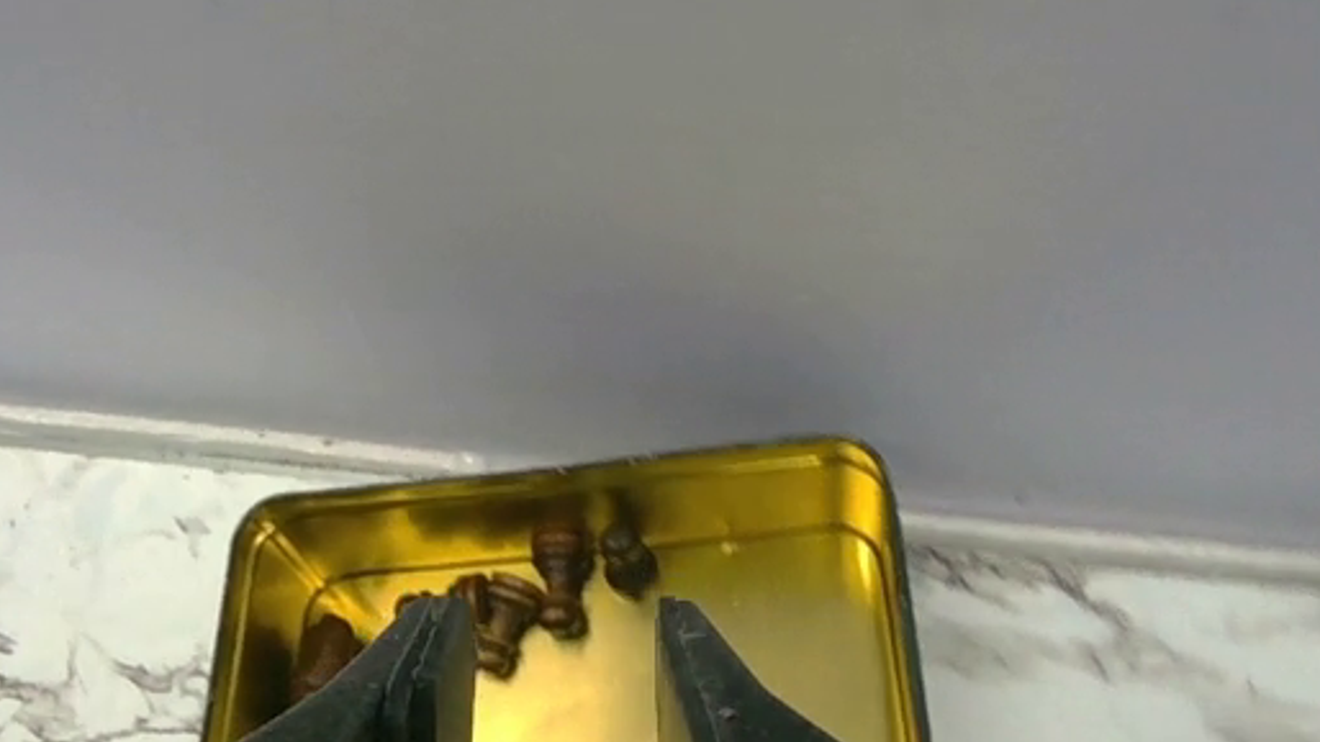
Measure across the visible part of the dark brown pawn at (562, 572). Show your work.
Actual size ≈ 3.3 cm
Edges: (562, 522), (562, 638)
Size in pixels = 638 - 522 = 116 px
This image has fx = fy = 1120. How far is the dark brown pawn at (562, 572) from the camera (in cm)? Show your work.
Distance from the camera = focal length * actual size / size in pixels = 1120 * 3.3 / 116 = 31.9 cm
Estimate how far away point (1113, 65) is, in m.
0.19
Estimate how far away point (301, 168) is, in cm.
26.0
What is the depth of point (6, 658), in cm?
35.3
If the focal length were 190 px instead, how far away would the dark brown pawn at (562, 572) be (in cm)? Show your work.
Distance from the camera = focal length * actual size / size in pixels = 190 * 3.3 / 116 = 5.4 cm
